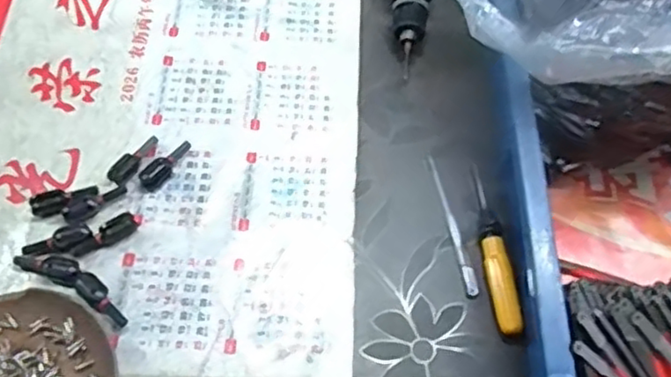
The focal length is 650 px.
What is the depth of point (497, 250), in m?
0.42
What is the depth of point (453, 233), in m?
0.44
